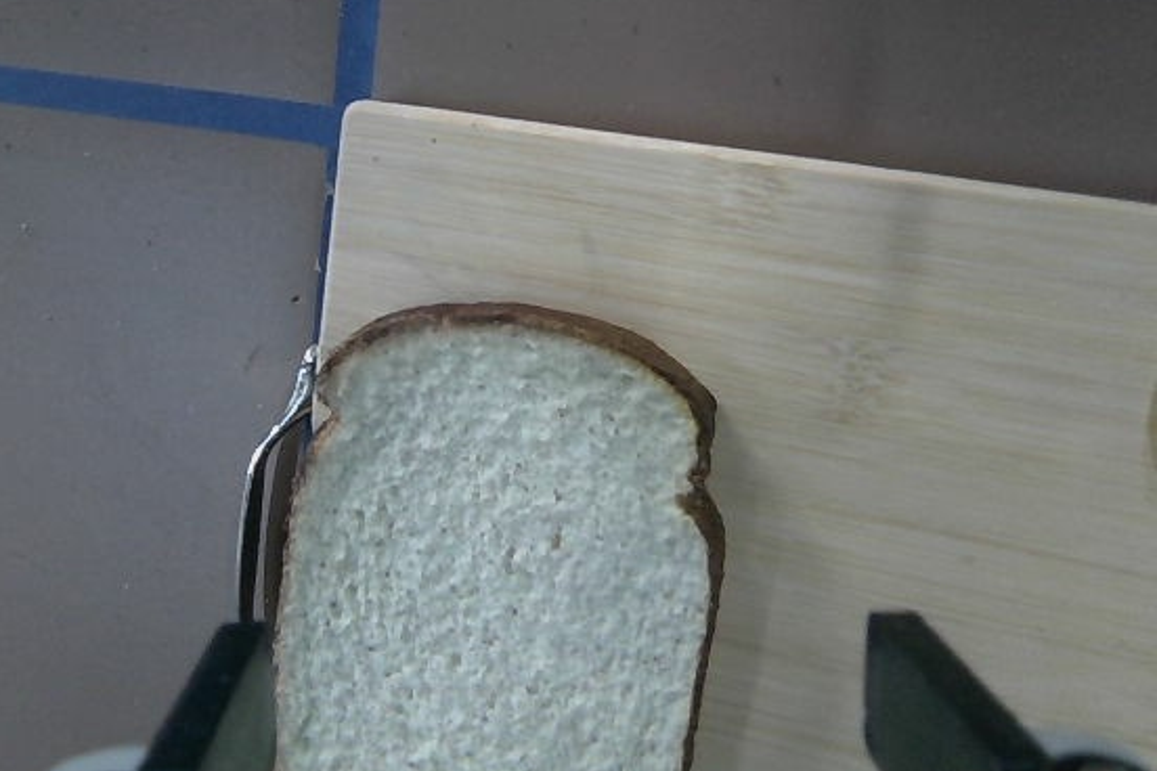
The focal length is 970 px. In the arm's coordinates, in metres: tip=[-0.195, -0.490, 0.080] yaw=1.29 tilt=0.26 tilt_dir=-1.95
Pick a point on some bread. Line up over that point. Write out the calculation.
Bread: at (501, 570)
Spot straight below the gripper: (609, 530)
Offset right in the image ≈ -0.025 m
Offset up in the image ≈ -0.012 m
Image right, in the arm's axes = (cos(yaw), sin(yaw)) = (cos(1.29), sin(1.29)) = (0.277, 0.961)
Image up, in the arm's axes = (-sin(yaw), cos(yaw)) = (-0.961, 0.277)
Move = offset right · image right + offset up · image up = -0.025 · (0.277, 0.961) + (-0.012) · (-0.961, 0.277) = (0.005, -0.027) m
New position = tip + move = (-0.195, -0.490) + (0.005, -0.027) = (-0.190, -0.517) m
Length of the move = √(0.005² + (-0.027)²) = 0.027 m
Already lined up (within 0.02 m)? 0.027 ≥ 0.02, so no
